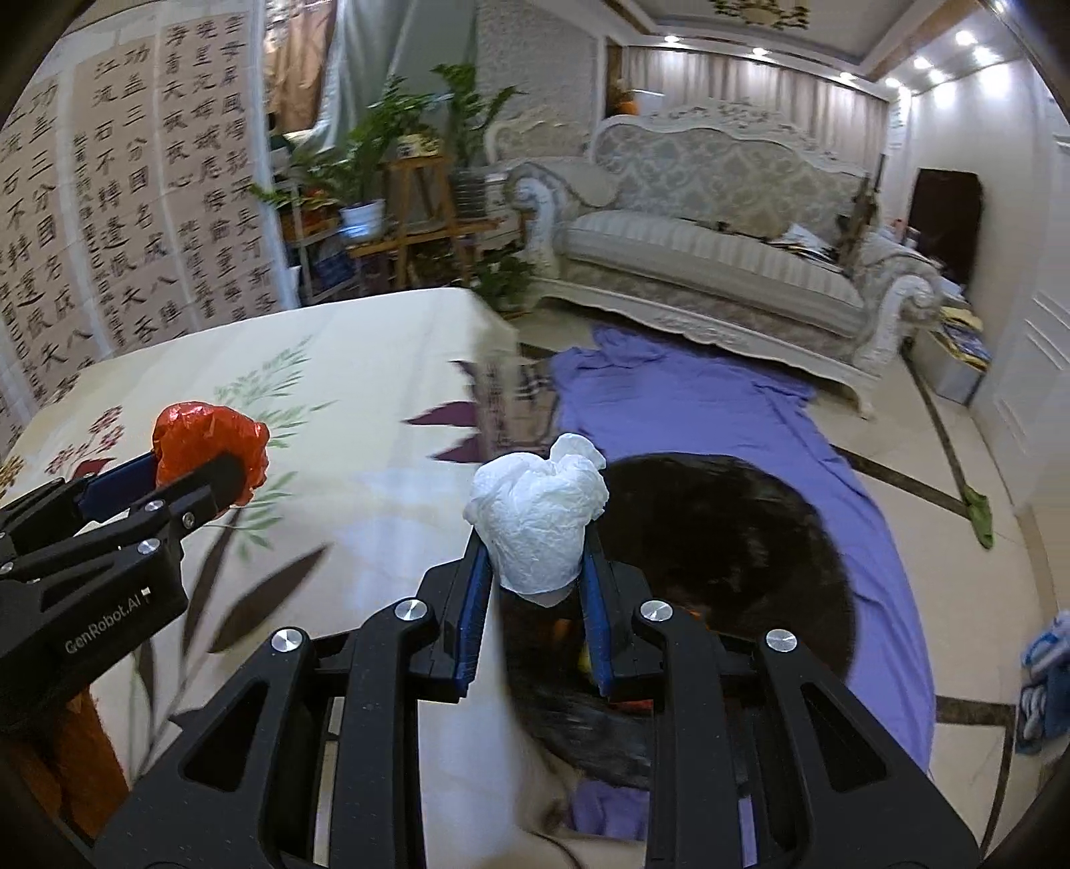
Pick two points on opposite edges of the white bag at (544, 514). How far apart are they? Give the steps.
Real size ≈ 3.1 cm
Endpoints: (472, 486), (585, 530)
Size in the image = √((585 - 472)² + (530 - 486)²) = 121 px
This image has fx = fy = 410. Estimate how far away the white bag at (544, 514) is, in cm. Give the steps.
Distance = focal length × real size / size in the image = 410 × 3.1 / 121 = 10.5 cm
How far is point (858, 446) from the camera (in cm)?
116.7
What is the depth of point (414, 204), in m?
1.338
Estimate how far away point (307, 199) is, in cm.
116.8
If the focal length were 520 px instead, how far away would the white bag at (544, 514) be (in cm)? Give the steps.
Distance = focal length × real size / size in the image = 520 × 3.1 / 121 = 13.3 cm
